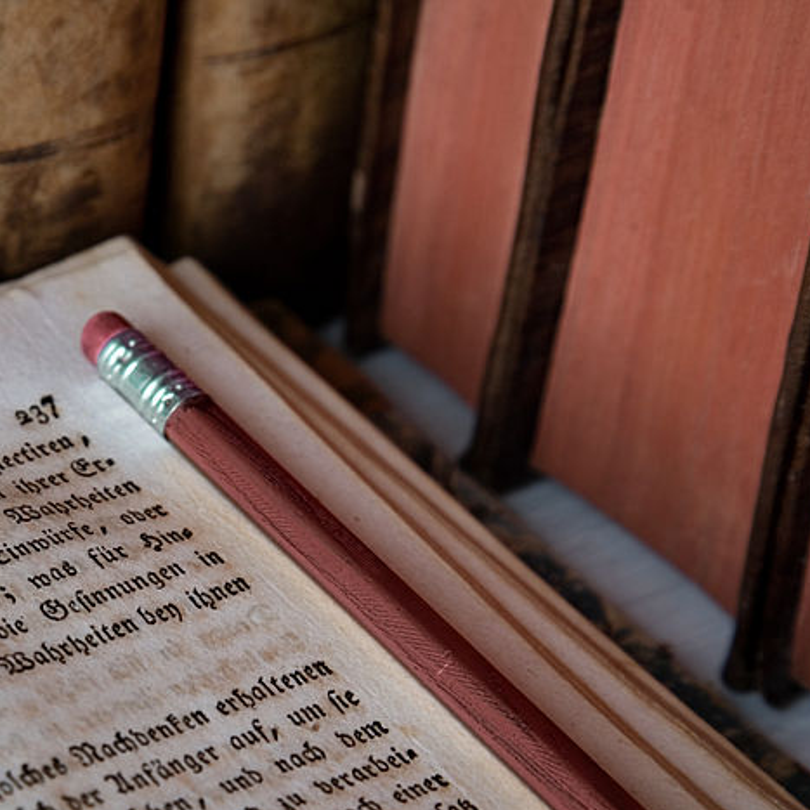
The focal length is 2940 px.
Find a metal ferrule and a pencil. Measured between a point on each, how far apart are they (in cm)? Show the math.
Metal ferrule: at (144, 377), depth: about 40.4 cm
Pencil: at (463, 680), depth: about 37.0 cm
Offset across the image: about 5.6 cm
Depth offset = 40.4 - 37.0 = 3.4 cm
Distance = sqrt(offset across the image^2 + depth offset^2) = sqrt(5.6^2 + 3.4^2) = 6.6 cm
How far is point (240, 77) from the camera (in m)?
0.451
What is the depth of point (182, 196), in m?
0.462
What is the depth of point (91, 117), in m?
0.433
